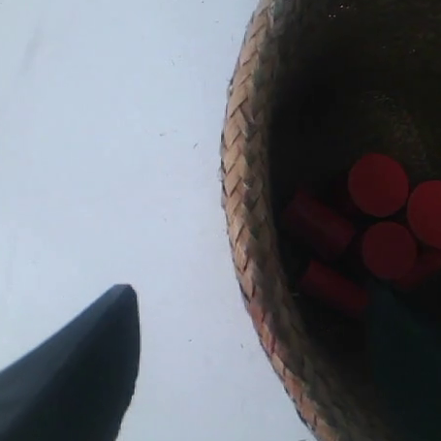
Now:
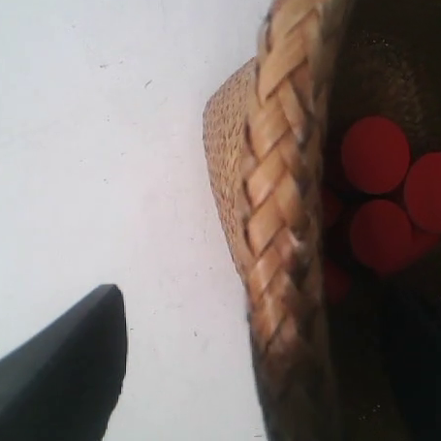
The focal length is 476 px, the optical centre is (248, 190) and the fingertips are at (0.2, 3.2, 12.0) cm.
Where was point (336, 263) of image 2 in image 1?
[354, 281]
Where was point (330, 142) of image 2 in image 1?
[339, 176]
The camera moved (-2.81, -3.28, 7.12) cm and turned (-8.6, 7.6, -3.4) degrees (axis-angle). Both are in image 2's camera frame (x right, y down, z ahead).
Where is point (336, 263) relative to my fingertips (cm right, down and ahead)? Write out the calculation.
Same point in image 1: (354, 281)
Lens distortion: small
With the camera's turn undone = (354, 281) rotated by (8.6, -7.6, 3.4) degrees = (285, 211)
Disparity in y = 211 − 263 = -52 px
Pixels from centre = 211 − 190 = 21 px
Depth = (focal length × move down − pixels from centre × move ahead) / disparity = (476 × (-3.28) − 21 × 7.12) / (-52) = (-1561.28 − 149.52) / (-52) = -1710.8 / (-52) = 32.9 cm
Right of the camera = (x − centre x) × depth / focal length = (336 − 248) × 32.9 / 476 = 6.1 cm
Down from the camera = (y − centre y) × depth / focal length = (263 − 190) × 32.9 / 476 = 5.0 cm
Offset = (right, down, depth) − fingertips = (6.1, 5.0, 32.9) − (0.2, 3.2, 12.0) = (5.9, 1.8, 20.9) cm
Between the fingers? no
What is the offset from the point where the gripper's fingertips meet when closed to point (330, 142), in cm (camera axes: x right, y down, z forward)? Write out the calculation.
Same point in image 1: (339, 176)
Lens distortion: small
With the camera's turn undone = (339, 176) rotated by (8.6, -7.6, 3.4) degrees = (278, 108)
Disparity in x = 278 − 330 = -52 px
Pixels from centre = 278 − 248 = 30 px
Depth = (focal length × move right − pixels from centre × move ahead) / disparity = (476 × (-2.81) − 30 × 7.12) / (-52) = (-1337.56 − 213.6) / (-52) = -1551.16 / (-52) = 29.8 cm
Right of the camera = (x − centre x) × depth / focal length = (330 − 248) × 29.8 / 476 = 5.1 cm
Down from the camera = (y − centre y) × depth / focal length = (142 − 190) × 29.8 / 476 = -3.0 cm
Offset = (right, down, depth) − fingertips = (5.1, -3.0, 29.8) − (0.2, 3.2, 12.0) = (4.9, -6.2, 17.8) cm
Between the fingers? no
